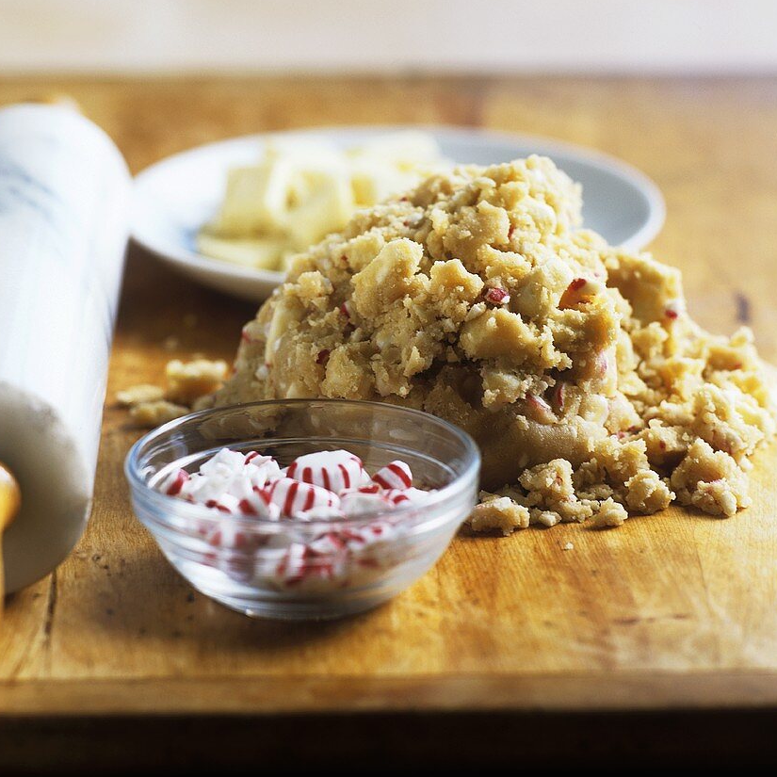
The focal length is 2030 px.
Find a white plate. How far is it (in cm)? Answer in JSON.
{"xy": [208, 167], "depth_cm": 93.3}
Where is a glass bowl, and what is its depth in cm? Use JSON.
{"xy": [305, 546], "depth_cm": 55.2}
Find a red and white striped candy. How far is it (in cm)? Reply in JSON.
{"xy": [328, 469], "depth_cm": 58.6}
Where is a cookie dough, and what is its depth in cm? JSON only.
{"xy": [523, 348], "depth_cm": 62.4}
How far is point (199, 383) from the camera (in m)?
0.729
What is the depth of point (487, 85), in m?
1.141
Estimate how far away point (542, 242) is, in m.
0.649
